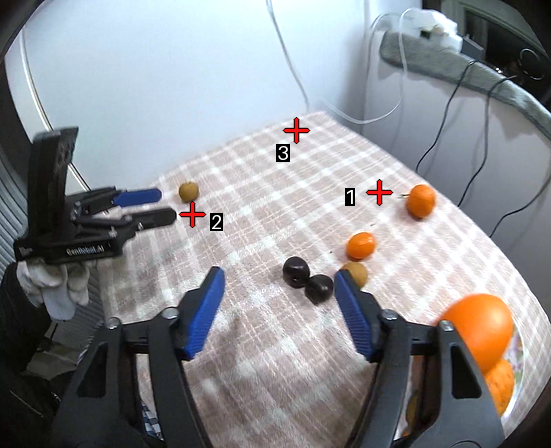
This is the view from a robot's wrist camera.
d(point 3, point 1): 187 mm
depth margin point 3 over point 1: 108 mm
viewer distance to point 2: 246 mm
